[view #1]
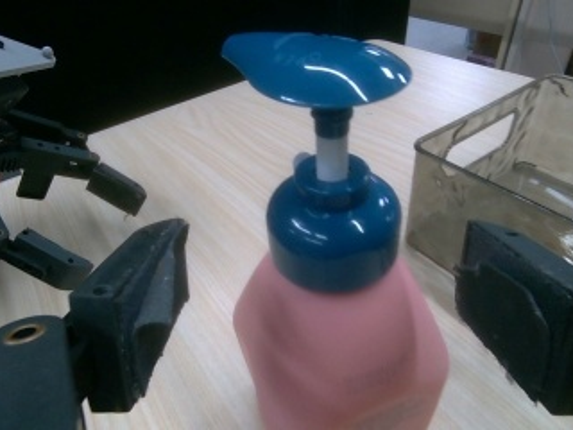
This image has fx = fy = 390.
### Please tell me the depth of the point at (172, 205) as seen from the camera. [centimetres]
33.0 centimetres

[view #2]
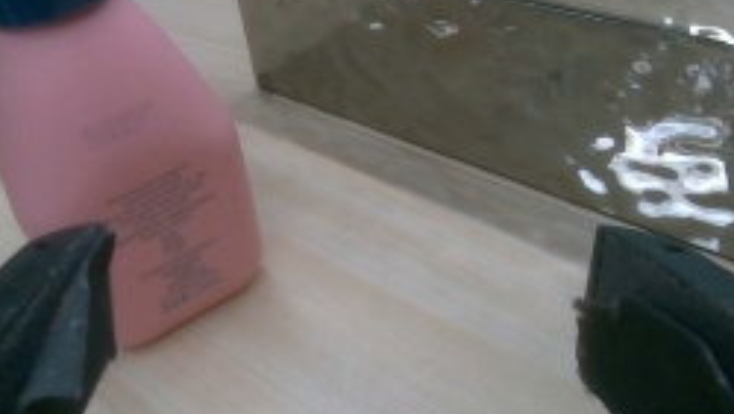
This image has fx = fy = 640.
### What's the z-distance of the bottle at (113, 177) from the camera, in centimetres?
16.6 centimetres

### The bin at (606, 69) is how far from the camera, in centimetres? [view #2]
20.6 centimetres

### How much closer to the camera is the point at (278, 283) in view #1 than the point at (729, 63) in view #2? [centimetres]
6.8 centimetres

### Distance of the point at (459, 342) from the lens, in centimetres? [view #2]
20.8 centimetres

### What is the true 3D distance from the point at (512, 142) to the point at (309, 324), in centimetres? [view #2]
10.2 centimetres

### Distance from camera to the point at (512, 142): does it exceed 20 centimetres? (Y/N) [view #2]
Y

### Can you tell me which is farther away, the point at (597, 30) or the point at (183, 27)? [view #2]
the point at (183, 27)

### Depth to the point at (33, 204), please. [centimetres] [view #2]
16.4 centimetres

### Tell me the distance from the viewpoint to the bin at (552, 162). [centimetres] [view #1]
31.1 centimetres

